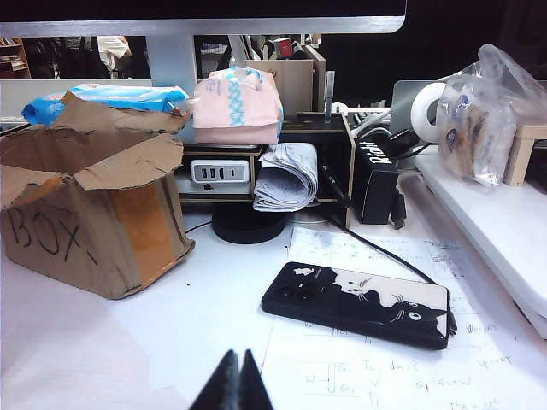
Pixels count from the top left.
Aligning the TCP with the black phone near [355, 305] requires a shift to the right.
The gripper's remaining advance to be level with the box near [85, 209] is 226mm.
